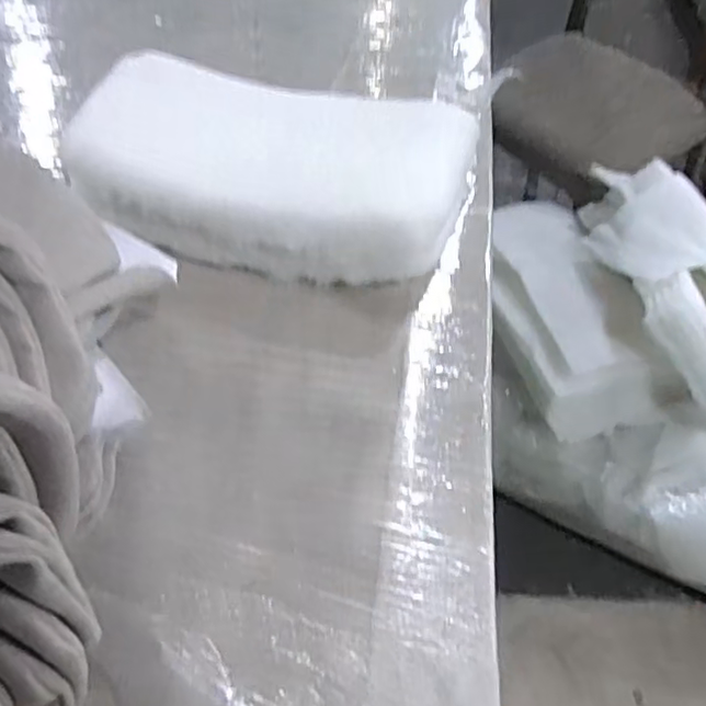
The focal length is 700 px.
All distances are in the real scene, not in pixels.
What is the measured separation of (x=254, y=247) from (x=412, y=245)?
176mm

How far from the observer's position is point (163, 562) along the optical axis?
2.014 feet

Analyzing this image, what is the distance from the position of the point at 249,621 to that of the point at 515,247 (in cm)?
106.0

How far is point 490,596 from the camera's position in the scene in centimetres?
62.7

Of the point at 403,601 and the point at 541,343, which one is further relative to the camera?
the point at 541,343

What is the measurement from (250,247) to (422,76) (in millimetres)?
431

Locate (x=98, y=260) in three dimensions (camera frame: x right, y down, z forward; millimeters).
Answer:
(-205, -75, 561)

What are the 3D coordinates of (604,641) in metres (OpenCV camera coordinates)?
(0.465, 0.534, 1.287)

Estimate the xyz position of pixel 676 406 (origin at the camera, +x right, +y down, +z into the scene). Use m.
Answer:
(0.553, 0.091, 1.189)

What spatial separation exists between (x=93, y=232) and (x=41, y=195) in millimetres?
51

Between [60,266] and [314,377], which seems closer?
[60,266]

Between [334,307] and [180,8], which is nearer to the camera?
[334,307]

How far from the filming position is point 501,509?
140.6 centimetres

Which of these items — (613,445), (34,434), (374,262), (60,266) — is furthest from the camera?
(613,445)

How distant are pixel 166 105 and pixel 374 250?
0.973ft

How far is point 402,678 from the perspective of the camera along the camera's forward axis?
0.568 meters

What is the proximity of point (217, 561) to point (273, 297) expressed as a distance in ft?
0.988

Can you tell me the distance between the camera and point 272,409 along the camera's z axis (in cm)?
72.2

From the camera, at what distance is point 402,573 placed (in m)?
0.626

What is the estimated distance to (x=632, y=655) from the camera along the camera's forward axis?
1279 millimetres

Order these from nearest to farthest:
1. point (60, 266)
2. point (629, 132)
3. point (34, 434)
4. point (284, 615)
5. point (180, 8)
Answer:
point (34, 434), point (60, 266), point (284, 615), point (180, 8), point (629, 132)

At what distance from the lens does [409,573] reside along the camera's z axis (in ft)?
2.057

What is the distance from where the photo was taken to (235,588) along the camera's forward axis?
0.610 meters
